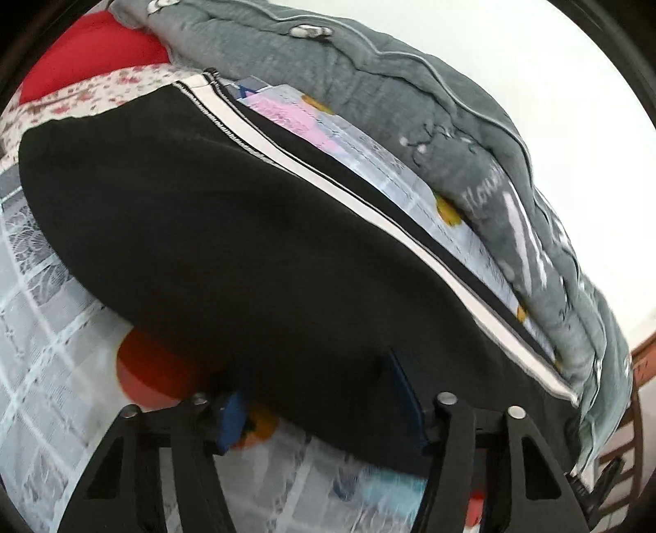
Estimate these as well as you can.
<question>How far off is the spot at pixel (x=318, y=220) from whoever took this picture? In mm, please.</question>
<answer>approx. 136mm</answer>
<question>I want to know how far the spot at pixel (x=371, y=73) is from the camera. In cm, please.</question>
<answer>approx. 28.1cm</answer>
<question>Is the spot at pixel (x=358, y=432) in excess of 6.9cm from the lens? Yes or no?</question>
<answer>yes</answer>
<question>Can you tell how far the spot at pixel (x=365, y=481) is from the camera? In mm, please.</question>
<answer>approx. 98mm</answer>
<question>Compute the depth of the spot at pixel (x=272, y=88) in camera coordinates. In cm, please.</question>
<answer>approx. 26.2cm</answer>
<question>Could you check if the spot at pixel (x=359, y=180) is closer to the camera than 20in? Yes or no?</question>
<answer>yes</answer>
